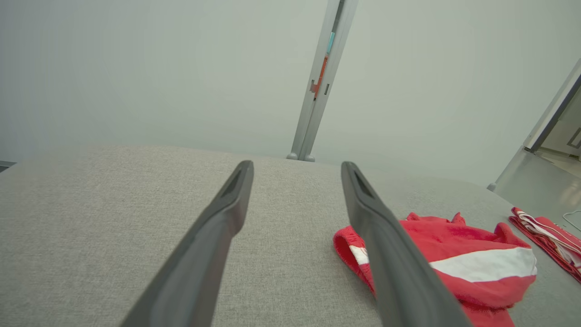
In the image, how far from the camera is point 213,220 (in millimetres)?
74

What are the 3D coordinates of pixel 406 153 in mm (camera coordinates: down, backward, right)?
(-9, -884, 463)

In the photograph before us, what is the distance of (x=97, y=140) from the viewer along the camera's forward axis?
0.689 m

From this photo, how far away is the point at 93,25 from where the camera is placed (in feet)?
1.792

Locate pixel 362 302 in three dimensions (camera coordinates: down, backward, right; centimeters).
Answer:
(15.5, -22.9, 7.5)

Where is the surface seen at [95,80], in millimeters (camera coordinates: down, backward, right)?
(-215, -608, -559)

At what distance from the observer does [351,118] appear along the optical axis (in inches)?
30.57

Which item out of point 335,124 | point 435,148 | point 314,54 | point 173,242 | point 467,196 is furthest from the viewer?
point 435,148

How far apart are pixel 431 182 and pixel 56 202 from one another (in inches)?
27.82

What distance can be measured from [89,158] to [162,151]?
10.7 cm

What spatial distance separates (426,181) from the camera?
543mm

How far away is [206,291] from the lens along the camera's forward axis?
0.200ft

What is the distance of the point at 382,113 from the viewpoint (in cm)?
78.4

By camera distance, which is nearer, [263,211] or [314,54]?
[263,211]

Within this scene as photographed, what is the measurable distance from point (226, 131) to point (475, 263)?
0.683 meters

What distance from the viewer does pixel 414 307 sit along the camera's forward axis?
0.168 ft

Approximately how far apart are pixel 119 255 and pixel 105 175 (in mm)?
156

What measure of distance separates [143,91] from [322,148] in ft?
1.979

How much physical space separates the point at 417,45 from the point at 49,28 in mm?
1040

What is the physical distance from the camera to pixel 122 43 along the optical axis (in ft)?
1.890

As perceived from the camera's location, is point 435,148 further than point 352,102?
Yes

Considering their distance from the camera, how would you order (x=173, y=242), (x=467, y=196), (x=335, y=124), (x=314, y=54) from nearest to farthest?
(x=173, y=242)
(x=467, y=196)
(x=314, y=54)
(x=335, y=124)
